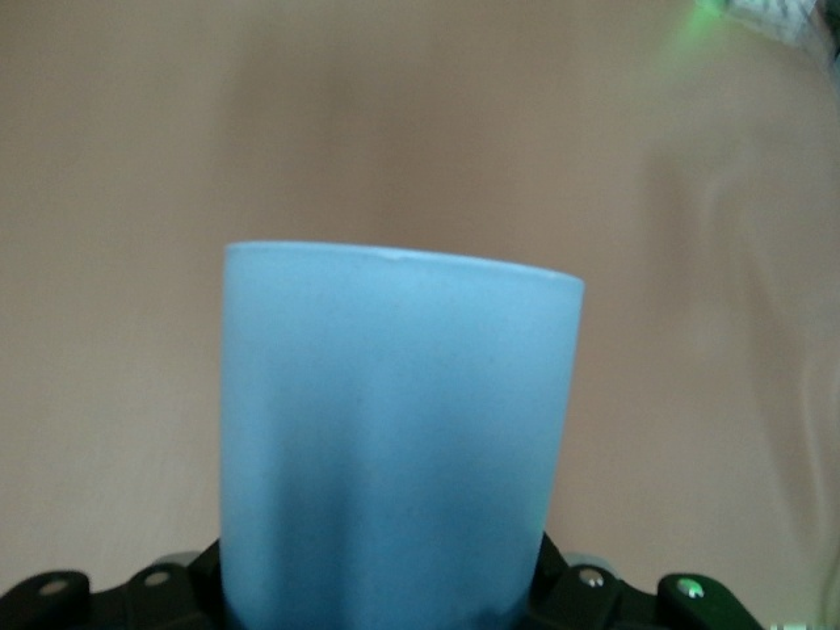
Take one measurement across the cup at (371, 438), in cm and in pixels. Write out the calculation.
Actual size ≈ 6.8 cm
Opposite edges: (220, 434), (559, 445)
Size in the image = √((559 - 220)² + (445 - 434)²) = 339 px
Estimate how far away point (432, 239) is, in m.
0.49
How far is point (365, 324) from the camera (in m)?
0.08
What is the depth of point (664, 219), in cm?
59.1
